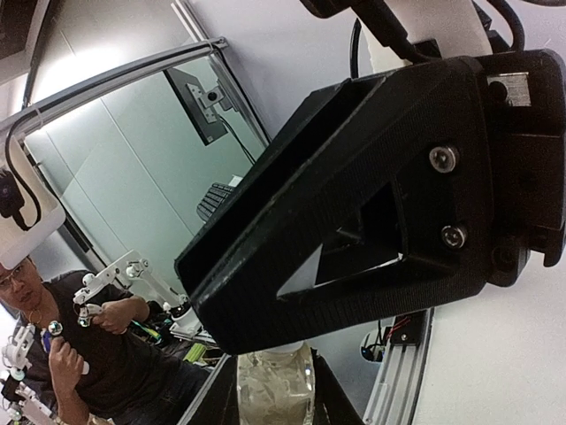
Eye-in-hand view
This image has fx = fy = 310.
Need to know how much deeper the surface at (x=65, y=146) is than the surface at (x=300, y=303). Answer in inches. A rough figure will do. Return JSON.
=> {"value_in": 79}
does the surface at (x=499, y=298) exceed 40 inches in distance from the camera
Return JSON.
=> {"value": false}
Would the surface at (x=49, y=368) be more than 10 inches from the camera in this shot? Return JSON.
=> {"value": true}
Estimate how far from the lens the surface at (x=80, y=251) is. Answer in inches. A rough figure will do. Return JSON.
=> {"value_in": 120}
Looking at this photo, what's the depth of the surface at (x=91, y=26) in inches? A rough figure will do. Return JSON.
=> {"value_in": 48}
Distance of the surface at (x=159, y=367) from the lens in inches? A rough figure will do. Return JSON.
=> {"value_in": 37}
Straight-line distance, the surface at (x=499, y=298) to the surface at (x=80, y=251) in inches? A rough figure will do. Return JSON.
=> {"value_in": 148}
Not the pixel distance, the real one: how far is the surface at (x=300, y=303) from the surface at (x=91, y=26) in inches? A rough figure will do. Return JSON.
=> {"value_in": 72}
